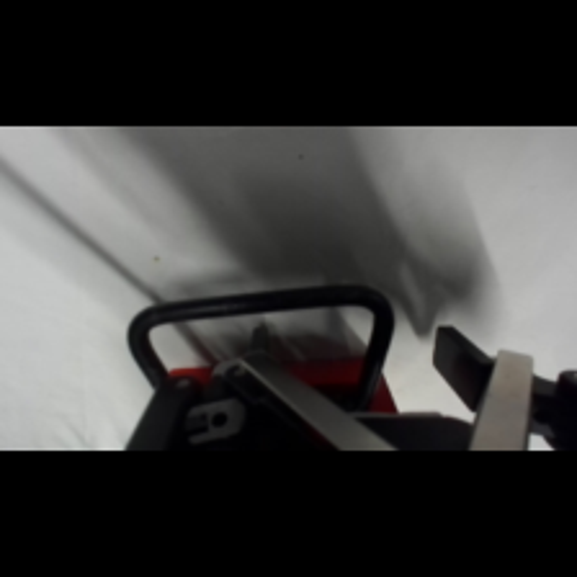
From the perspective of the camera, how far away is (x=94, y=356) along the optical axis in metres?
0.169

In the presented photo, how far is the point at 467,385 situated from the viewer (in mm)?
123

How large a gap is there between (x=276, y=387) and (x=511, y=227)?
0.123 meters

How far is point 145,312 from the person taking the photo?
4.46 inches

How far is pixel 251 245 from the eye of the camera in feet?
0.447

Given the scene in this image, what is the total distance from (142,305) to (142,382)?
0.056m

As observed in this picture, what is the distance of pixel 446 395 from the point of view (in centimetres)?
19.5

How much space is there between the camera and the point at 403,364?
179mm

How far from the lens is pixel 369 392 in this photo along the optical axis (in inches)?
5.08

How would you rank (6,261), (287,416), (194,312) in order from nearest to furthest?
(287,416)
(194,312)
(6,261)

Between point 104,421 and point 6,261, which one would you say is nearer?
point 6,261

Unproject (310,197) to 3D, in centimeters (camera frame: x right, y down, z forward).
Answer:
(0.8, -3.9, 12.6)

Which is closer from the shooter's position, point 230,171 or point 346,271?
point 230,171

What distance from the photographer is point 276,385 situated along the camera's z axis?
0.093 meters

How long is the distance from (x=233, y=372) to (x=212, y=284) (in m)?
0.053

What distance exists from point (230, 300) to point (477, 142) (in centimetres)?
10.9

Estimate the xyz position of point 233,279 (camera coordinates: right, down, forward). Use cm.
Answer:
(-2.6, -0.6, 14.5)

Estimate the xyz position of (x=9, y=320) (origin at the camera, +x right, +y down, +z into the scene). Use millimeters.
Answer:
(-139, 14, 154)

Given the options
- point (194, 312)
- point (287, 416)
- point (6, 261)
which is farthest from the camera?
point (6, 261)

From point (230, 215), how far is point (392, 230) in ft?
0.227

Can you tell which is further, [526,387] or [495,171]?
[495,171]

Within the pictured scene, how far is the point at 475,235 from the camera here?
0.137 m

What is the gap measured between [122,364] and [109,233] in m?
0.079
